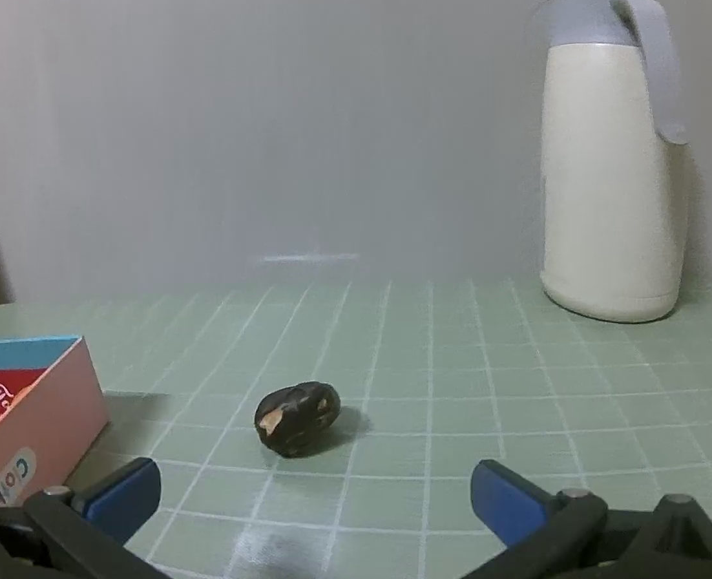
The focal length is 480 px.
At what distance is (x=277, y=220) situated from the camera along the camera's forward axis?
0.500m

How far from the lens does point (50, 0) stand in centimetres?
45.0

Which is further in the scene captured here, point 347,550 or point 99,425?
point 99,425

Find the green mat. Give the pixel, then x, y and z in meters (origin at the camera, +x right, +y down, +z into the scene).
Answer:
(523, 428), at (0.089, 0.070, 0.235)

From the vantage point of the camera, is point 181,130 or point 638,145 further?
point 181,130

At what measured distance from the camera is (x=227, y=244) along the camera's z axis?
1.702 ft

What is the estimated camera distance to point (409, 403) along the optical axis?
10.54 inches

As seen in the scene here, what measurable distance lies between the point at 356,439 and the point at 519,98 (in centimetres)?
35.4

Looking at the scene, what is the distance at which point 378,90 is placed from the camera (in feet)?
1.449

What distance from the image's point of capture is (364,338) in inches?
13.75

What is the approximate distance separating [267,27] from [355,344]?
0.334 m

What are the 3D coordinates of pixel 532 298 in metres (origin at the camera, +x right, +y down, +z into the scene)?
(0.153, 0.005, 0.399)

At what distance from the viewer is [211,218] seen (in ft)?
1.682

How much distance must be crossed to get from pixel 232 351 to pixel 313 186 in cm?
20.9

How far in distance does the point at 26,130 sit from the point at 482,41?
1.857 feet

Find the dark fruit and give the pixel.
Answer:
(298, 419)

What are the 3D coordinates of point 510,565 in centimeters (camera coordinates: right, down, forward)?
(2.4, 4.0, 6.1)

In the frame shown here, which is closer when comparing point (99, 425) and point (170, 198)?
point (99, 425)

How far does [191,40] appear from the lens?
1.476ft
